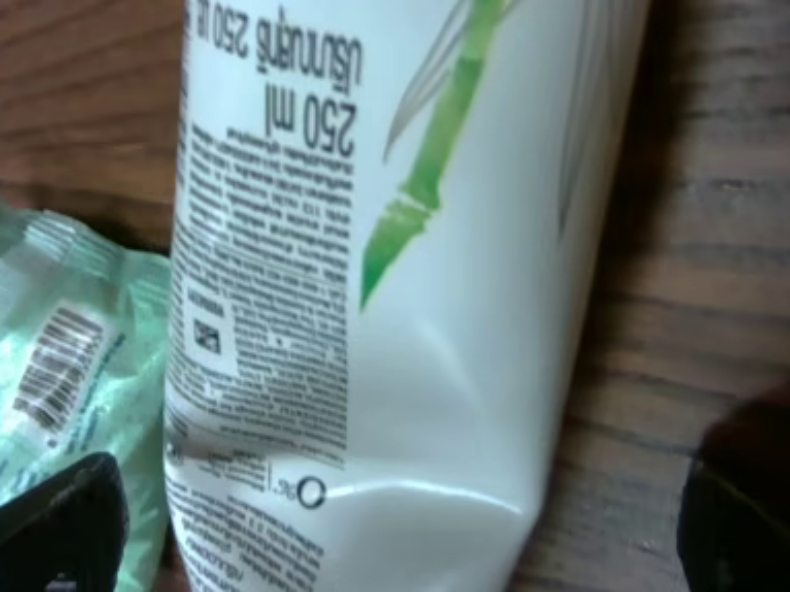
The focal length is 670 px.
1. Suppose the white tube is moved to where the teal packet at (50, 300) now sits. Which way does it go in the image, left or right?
Left.
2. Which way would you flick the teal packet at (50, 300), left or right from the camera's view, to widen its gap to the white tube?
Left.
